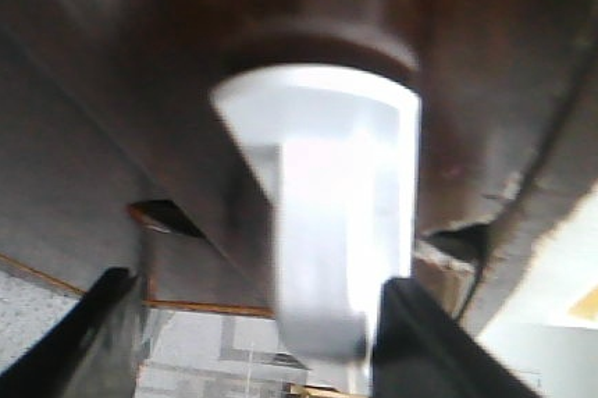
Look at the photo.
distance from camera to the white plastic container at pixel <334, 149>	0.110 m
